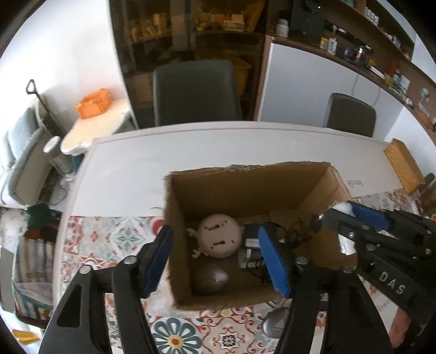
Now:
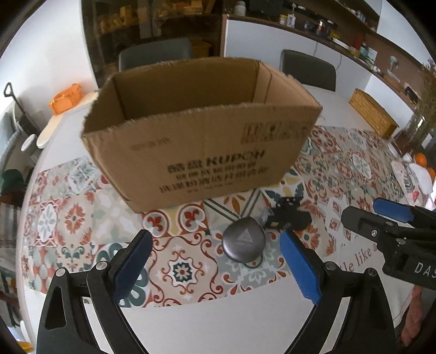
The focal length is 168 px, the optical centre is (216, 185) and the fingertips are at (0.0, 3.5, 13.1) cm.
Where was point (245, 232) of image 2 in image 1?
[281, 321]
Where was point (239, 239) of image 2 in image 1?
[275, 326]
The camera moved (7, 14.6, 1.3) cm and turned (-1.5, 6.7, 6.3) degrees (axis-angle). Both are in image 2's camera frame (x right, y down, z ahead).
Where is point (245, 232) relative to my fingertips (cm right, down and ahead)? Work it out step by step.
In image 1: (281, 321)
Lens distortion: too large to triangulate
Estimated depth ≈ 19.1 cm
Right of the camera ≈ 3.5 cm
Down from the camera ≈ 5.6 cm
Offset = (right, down, depth) − fingertips = (3.5, 5.6, 19.1) − (0.0, 3.5, 13.1) = (3.5, 2.1, 6.0) cm
Is that point where the fingertips would close? no
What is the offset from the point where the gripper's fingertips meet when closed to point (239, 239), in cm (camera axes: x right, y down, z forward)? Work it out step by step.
In image 1: (275, 326)
Lens distortion: too large to triangulate
Estimated depth ≈ 18.7 cm
Right of the camera ≈ 2.7 cm
Down from the camera ≈ 6.3 cm
Offset = (right, down, depth) − fingertips = (2.7, 6.3, 18.7) − (0.0, 3.5, 13.1) = (2.7, 2.8, 5.6) cm
Is that point where the fingertips would close? no
